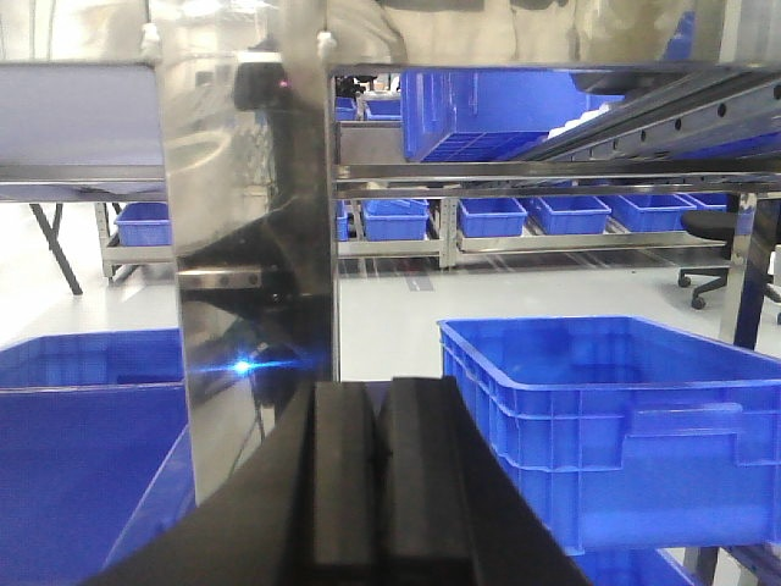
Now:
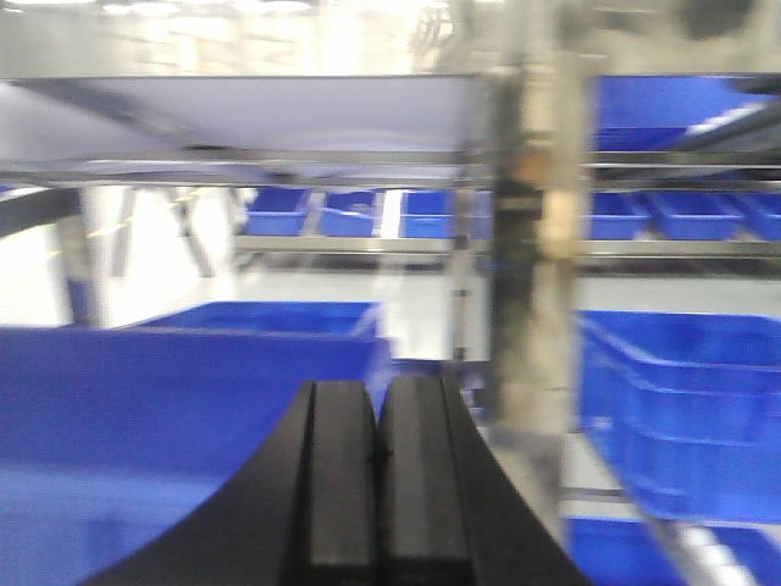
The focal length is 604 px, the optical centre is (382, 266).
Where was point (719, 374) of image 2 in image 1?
[580, 395]
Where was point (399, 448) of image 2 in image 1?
on the gripper
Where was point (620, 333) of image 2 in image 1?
[491, 345]
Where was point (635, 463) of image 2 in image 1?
hidden
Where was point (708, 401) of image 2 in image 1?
[570, 425]
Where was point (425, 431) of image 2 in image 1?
on the gripper
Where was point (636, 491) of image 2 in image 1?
hidden
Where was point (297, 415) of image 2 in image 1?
on the gripper
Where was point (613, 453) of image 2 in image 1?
hidden
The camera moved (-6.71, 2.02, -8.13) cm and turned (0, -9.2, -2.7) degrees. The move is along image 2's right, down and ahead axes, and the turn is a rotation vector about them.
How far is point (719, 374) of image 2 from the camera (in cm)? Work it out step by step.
Match in image 1: (580, 395)
Lens distortion: small
Without the rotation = (580, 395) rotated by (0, 9.2, 2.7) degrees = (687, 416)
Disparity in y = 416 - 374 = 42 px
Pixels from centre = 416 - 266 = 150 px
Depth = (focal length × move down - pixels from centre × move ahead) / disparity = (604 × 2.02 - 150 × (-8.13)) / 42 = (1220.08 - (-1219.5)) / 42 = 2439.58 / 42 = 58.1 cm
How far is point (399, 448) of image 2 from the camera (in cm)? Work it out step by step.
Match in image 1: it moves with the camera, so can't triangulate
Estimated depth ≈ 9.1 cm
